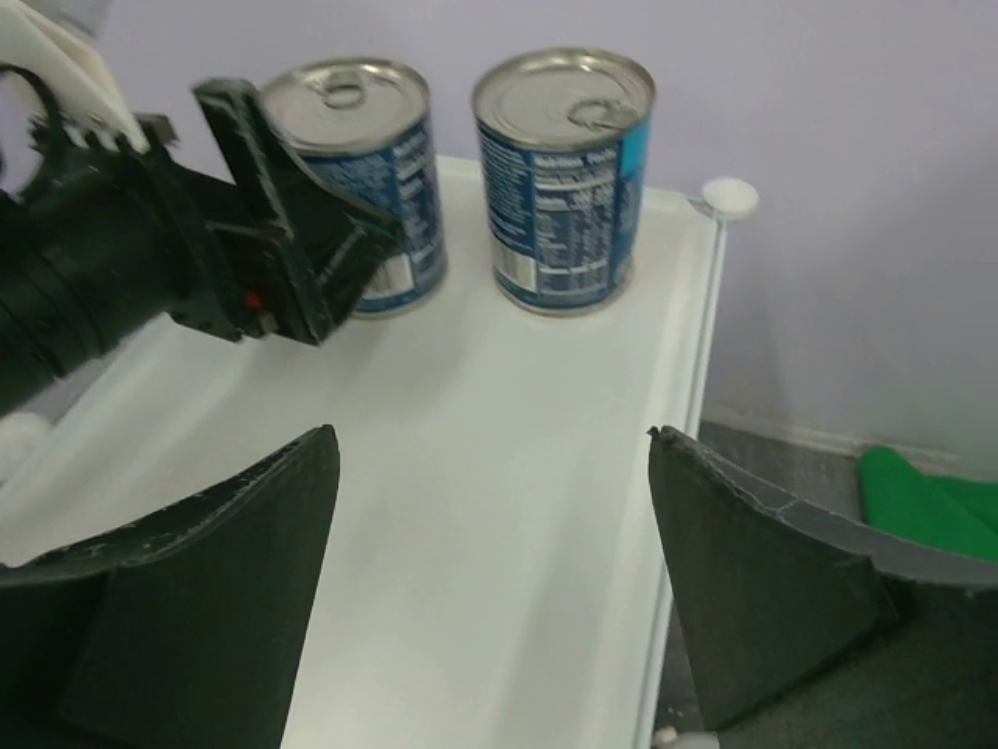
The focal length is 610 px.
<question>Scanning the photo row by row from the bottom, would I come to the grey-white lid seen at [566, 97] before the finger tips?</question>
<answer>No</answer>
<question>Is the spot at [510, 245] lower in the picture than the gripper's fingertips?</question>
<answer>No</answer>
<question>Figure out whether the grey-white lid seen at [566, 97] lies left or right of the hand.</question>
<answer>Right</answer>
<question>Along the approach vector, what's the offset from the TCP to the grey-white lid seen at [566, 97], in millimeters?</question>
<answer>203 mm</answer>
